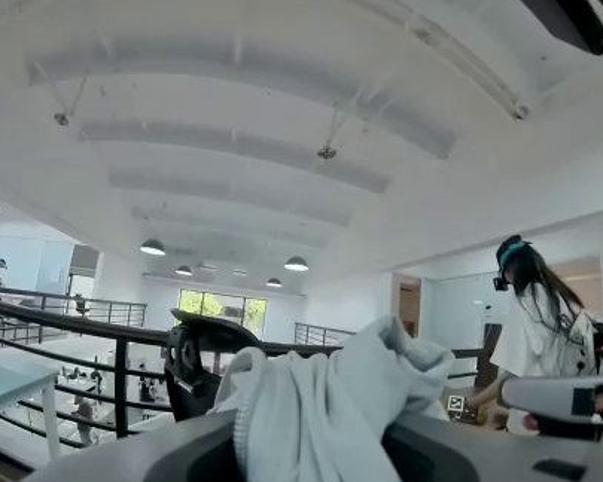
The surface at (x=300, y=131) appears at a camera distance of 155.1 inches.
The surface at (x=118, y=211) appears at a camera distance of 221.7 inches.
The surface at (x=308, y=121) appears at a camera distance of 145.0 inches.
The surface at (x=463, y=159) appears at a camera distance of 123.4 inches.
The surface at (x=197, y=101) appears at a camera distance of 132.3 inches.
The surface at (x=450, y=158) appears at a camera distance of 134.3 inches.
